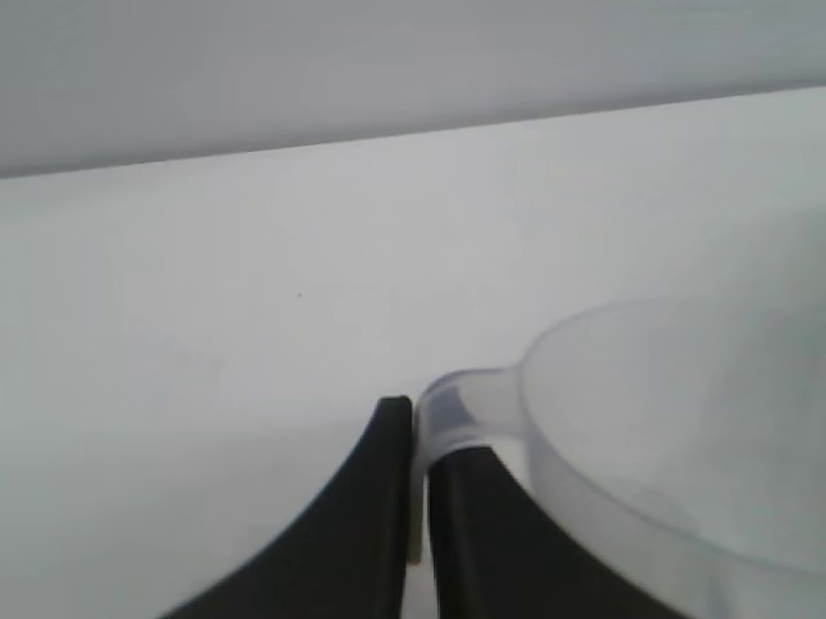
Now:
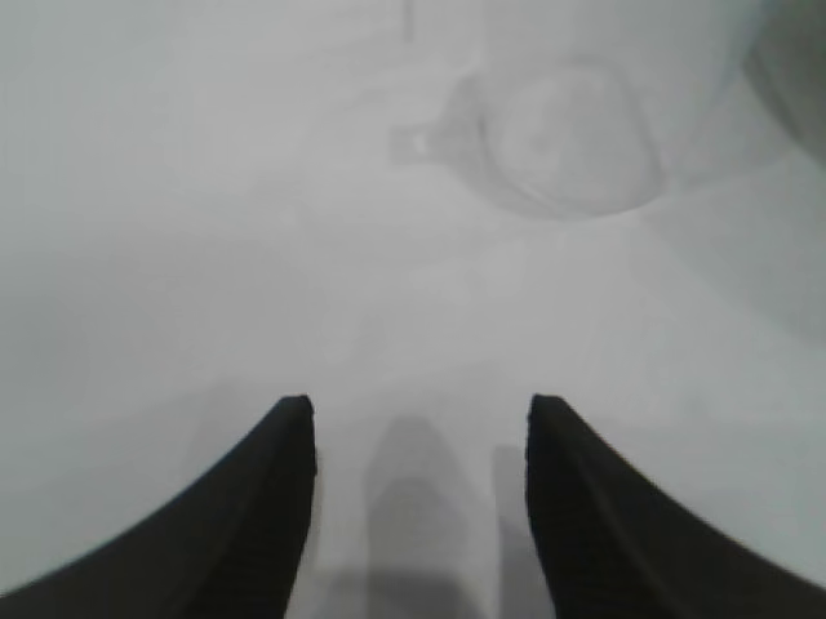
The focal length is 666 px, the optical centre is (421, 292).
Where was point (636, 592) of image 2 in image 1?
on the gripper
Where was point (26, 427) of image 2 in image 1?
out of view
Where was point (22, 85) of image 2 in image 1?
[11, 462]
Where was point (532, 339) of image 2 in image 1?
out of view
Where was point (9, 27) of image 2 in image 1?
[24, 379]
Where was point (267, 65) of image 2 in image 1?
[307, 463]
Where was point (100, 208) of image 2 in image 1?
out of view
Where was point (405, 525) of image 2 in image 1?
out of view
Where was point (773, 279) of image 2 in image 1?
out of view
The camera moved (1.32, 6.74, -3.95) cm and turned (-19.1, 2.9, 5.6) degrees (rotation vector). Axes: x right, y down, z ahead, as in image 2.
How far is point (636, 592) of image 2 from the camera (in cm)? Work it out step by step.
Same point in image 1: it moves with the camera, so can't triangulate
Depth ≈ 6.8 cm
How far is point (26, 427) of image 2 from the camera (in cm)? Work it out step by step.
Same point in image 1: out of view, so can't triangulate
Depth ≈ 17.2 cm
